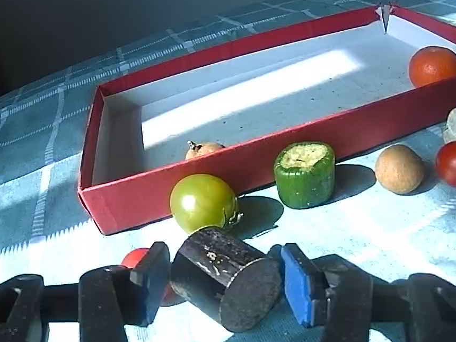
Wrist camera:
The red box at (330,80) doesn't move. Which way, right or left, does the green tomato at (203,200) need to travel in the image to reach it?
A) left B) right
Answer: B) right
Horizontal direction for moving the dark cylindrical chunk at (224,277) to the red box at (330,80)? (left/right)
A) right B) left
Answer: A) right
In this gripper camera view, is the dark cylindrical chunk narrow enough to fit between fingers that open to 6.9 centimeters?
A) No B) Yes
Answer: B) Yes
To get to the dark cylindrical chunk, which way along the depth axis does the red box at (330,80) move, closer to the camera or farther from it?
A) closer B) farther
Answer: A) closer
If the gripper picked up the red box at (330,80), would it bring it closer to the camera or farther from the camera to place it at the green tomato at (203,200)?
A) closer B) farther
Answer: A) closer
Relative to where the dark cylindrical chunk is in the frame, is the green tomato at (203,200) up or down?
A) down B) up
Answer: B) up
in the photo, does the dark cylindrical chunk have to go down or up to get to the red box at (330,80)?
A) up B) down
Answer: A) up
